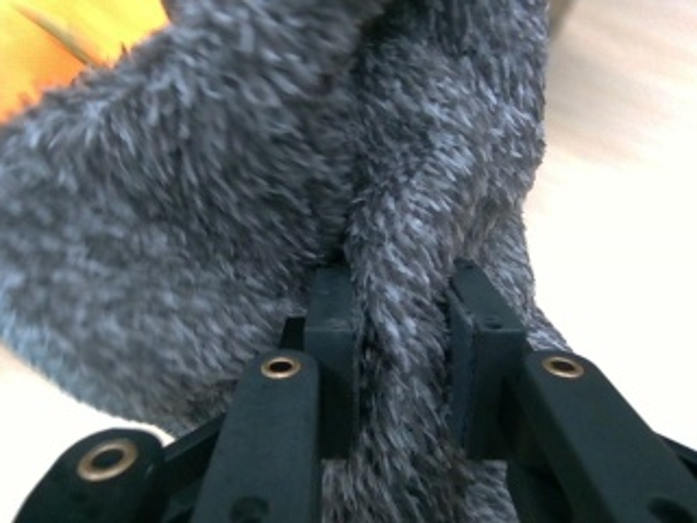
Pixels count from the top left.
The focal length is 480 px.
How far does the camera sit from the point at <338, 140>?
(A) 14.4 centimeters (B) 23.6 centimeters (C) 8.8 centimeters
C
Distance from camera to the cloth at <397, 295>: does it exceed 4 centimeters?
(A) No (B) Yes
B
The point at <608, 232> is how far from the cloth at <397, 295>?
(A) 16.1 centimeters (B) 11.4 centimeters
A
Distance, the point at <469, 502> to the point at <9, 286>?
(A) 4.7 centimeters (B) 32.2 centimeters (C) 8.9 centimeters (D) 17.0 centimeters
C
